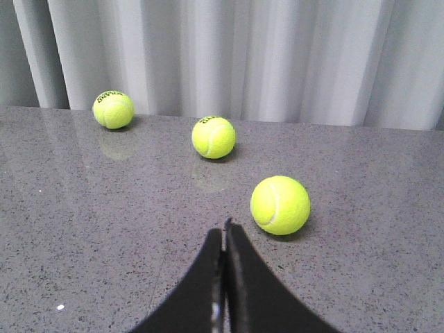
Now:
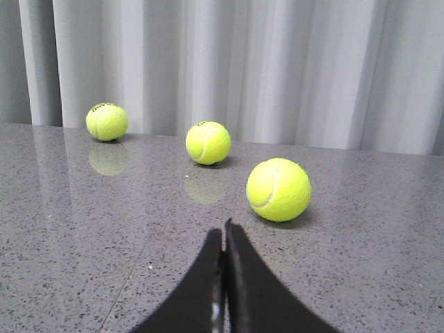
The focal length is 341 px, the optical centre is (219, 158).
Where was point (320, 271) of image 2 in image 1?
[314, 292]
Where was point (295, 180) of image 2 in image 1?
[295, 203]
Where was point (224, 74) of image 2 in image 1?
[228, 53]
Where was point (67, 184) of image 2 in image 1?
[84, 192]
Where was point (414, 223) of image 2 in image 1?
[405, 227]
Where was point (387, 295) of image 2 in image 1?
[370, 317]
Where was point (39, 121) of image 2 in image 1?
[47, 104]
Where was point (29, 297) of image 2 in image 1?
[69, 332]
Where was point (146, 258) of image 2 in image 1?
[163, 283]
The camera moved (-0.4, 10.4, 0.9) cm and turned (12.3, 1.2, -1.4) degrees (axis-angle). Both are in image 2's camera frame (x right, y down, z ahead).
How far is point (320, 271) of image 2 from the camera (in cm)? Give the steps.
Same point in image 1: (314, 292)
Lens distortion: small
With the camera's turn undone = (314, 292) rotated by (-12.3, -1.2, 1.4) degrees = (313, 387)
Parallax in y = 387 - 271 = 116 px
Pixels from centre = 387 - 158 = 229 px
Depth = (focal length * move down - pixels from centre * move ahead) / parallax = (341 * 10.4 - 229 * 0.9) / 116 = (3546.4 - 206.1) / 116 = 3340.3 / 116 = 28.8 cm
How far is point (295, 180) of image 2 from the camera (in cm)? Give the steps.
Same point in image 1: (295, 203)
Lens distortion: small
With the camera's turn undone = (295, 203) rotated by (-12.3, -1.2, 1.4) degrees = (289, 282)
Parallax in y = 282 - 180 = 102 px
Pixels from centre = 282 - 158 = 124 px
Depth = (focal length * move down - pixels from centre * move ahead) / parallax = (341 * 10.4 - 124 * 0.9) / 102 = (3546.4 - 111.6) / 102 = 3434.8 / 102 = 33.7 cm
